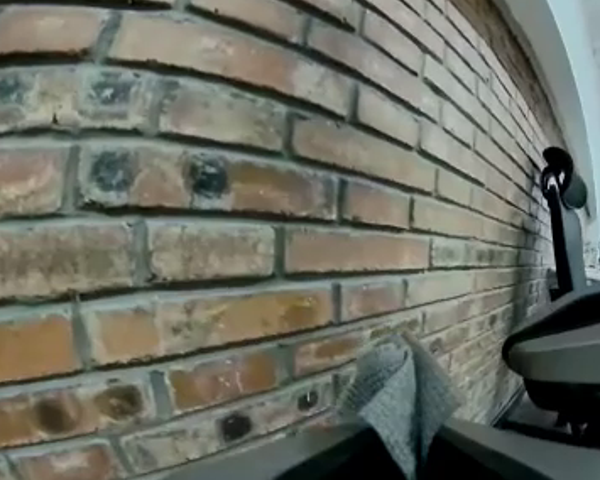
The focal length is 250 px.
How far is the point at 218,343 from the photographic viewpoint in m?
0.235

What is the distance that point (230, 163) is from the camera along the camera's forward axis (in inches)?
9.40

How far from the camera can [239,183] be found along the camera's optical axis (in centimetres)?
24.3

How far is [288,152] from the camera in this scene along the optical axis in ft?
0.859

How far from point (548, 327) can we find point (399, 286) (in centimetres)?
23.6

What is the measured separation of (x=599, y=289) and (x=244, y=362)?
31.6 cm

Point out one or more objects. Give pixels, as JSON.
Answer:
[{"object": "cloth", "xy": [399, 403]}]

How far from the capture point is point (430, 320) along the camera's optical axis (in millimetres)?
384

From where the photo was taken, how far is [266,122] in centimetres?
25.0

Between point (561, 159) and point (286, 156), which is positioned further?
point (561, 159)

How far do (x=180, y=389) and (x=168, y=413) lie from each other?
0.027 m

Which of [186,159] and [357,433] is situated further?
[186,159]

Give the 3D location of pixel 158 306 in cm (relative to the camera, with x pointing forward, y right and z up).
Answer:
(21.3, -12.1, -5.0)

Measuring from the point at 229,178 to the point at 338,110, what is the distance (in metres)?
0.142

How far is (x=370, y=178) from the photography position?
310 mm

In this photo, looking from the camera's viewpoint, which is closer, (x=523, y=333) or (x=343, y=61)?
(x=523, y=333)

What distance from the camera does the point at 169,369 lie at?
8.43 inches

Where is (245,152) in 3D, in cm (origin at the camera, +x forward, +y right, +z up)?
(24.4, -5.0, 7.8)
